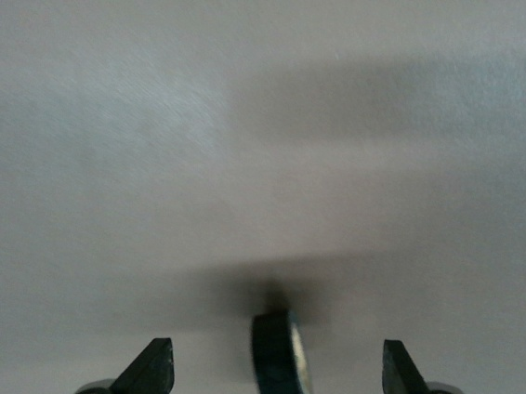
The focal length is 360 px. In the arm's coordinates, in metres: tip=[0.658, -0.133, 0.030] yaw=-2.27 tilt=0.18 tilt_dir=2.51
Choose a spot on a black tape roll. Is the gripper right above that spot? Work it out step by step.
Black tape roll: pixel (282, 368)
Going straight down, the gripper lands at: (277, 363)
Gap right in the picture ≈ 0.002 m
Gap up in the picture ≈ 0.003 m
Picture right, in the arm's axes = (cos(yaw), sin(yaw)) = (cos(-2.27), sin(-2.27)) = (-0.644, -0.765)
Picture up, in the arm's axes = (-sin(yaw), cos(yaw)) = (0.765, -0.644)
Move = gap right · picture right + gap up · picture up = 0.002 · (-0.644, -0.765) + 0.003 · (0.765, -0.644) = (0.001, -0.003) m
Goal = tip + move = (0.658, -0.133) + (0.001, -0.003) = (0.659, -0.136) m
Distance to move = √(0.001² + (-0.003)²) = 0.003 m
Lined up (within 0.02 m)? 0.003 < 0.02, so yes
